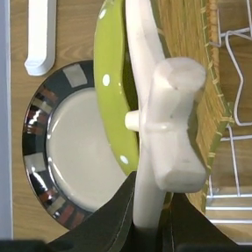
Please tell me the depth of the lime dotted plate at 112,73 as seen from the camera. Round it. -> 21 centimeters
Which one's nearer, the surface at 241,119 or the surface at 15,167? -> the surface at 241,119
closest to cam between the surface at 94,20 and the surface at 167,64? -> the surface at 167,64
